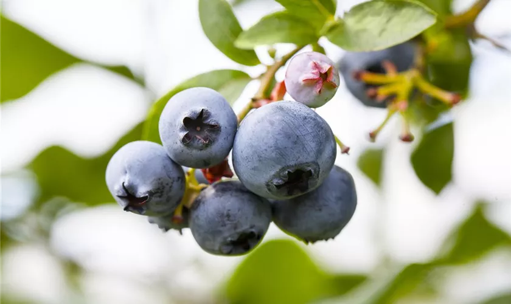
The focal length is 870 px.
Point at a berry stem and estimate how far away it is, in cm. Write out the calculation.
Position in the image: (266, 82)
Edge pixels: (238, 123), (298, 46)
Span in the image = sqrt((298 - 238)^2 + (123 - 46)^2) = 98 px
Physical span ≈ 1.7 cm
Distance from the camera = focal length * physical span / span in the image = 870 * 1.7 / 98 = 15.1 cm
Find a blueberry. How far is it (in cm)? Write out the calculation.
Position in the image: (283, 151)
Edge pixels: (233, 166), (332, 134)
Span in the image = sqrt((332 - 233)^2 + (166 - 134)^2) = 104 px
Physical span ≈ 1.6 cm
Distance from the camera = focal length * physical span / span in the image = 870 * 1.6 / 104 = 13.4 cm
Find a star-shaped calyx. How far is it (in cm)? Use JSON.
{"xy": [199, 129], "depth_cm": 13.6}
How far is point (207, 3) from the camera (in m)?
0.155
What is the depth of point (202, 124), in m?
0.135
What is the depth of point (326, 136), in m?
0.134
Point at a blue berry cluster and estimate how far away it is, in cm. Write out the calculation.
Position in the image: (257, 163)
Edge pixels: (109, 190), (336, 150)
Span in the image = sqrt((336 - 109)^2 + (190 - 150)^2) = 230 px
Physical span ≈ 3.7 cm
Distance from the camera = focal length * physical span / span in the image = 870 * 3.7 / 230 = 14.0 cm
